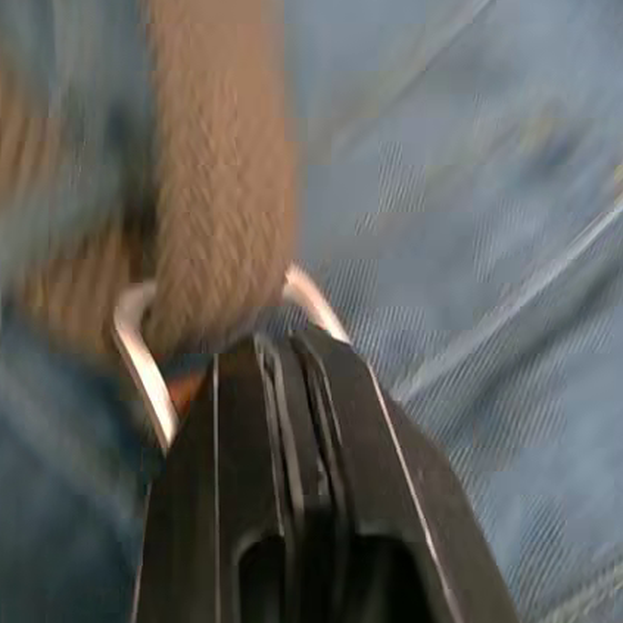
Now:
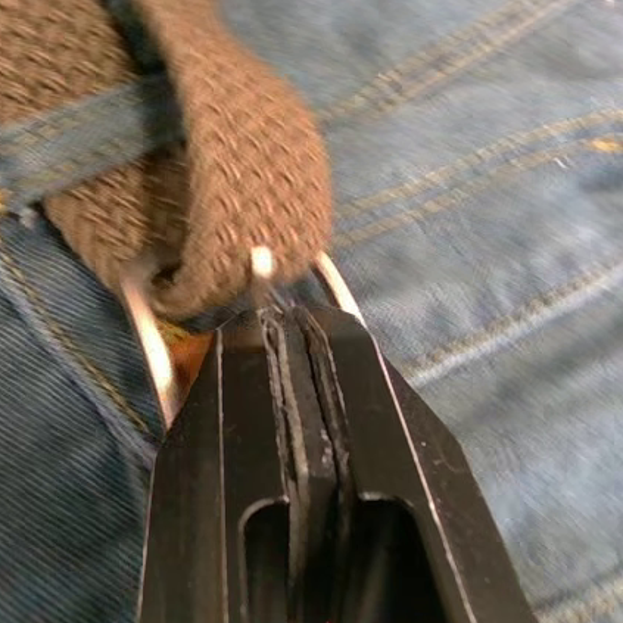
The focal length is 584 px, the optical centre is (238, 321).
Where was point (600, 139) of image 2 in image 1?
[532, 124]
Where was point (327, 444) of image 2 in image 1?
on the gripper
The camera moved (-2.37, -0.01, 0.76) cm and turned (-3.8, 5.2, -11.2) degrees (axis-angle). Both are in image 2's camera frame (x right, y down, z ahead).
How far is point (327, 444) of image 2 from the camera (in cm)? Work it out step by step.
Match in image 1: it moves with the camera, so can't triangulate
Estimated depth ≈ 6.5 cm
